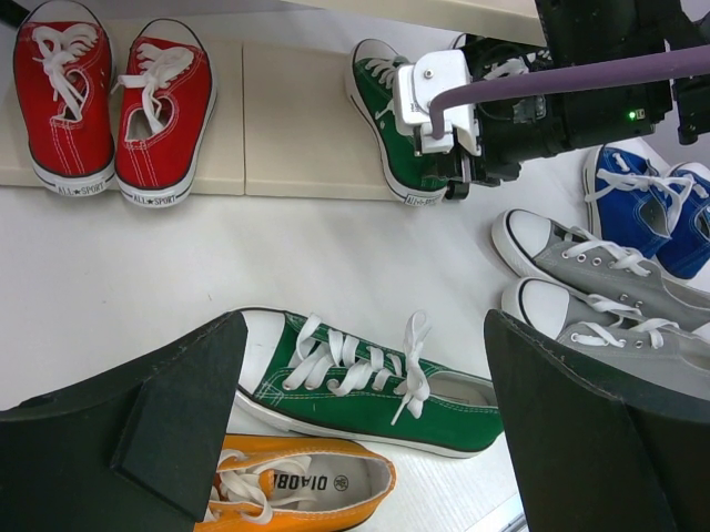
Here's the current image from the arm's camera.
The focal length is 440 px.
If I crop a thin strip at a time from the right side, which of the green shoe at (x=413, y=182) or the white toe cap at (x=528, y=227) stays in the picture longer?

the green shoe

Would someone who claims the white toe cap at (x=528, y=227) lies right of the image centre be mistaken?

no

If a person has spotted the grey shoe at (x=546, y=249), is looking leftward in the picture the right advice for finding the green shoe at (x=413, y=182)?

yes

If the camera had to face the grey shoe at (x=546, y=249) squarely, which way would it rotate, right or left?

right

